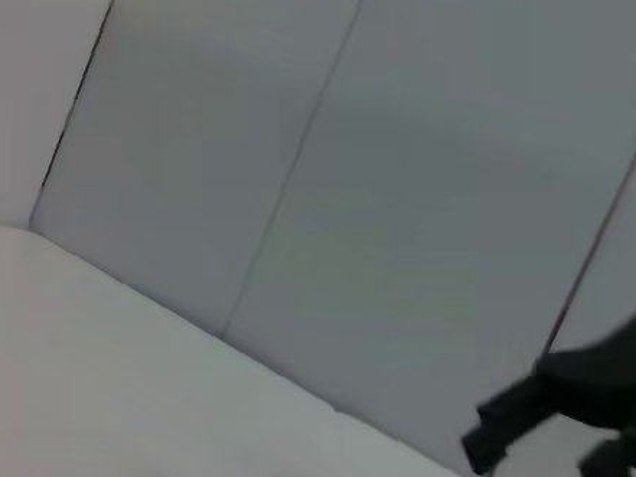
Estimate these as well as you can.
Which of the surface at x=114, y=152 or the surface at x=221, y=412 is the shorter distance from the camera?
The surface at x=221, y=412.
What's the distance from my viewpoint to the surface at x=69, y=16 in cm?
118.9 centimeters.
How far off is the surface at x=245, y=435 from whoever took this picture in cm?
77.8 centimeters.
how far away is the surface at x=134, y=313 from the camera in this shot
Report lengths in cm.
104.8 centimeters.
how far is the surface at x=114, y=152 from the surface at x=69, y=16 in real life
Report lengths in cm.
18.8 centimeters.
Given 50 centimeters, is the surface at x=289, y=117 nearer the camera than that?
No.
